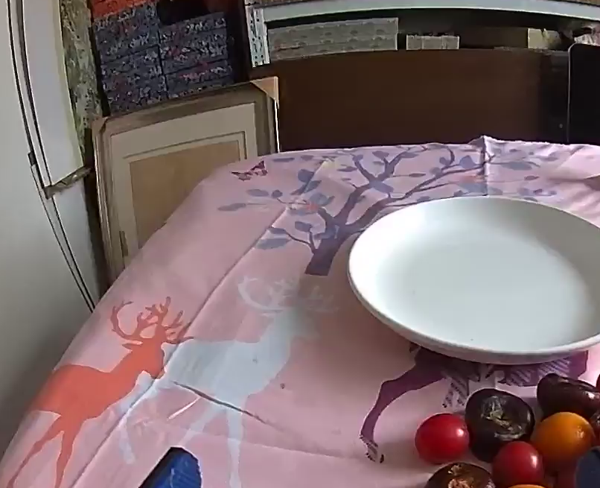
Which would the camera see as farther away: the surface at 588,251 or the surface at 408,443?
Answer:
The surface at 588,251
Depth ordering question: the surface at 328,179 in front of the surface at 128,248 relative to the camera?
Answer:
Yes
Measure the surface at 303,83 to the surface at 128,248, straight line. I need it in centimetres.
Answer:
Approximately 79.9cm
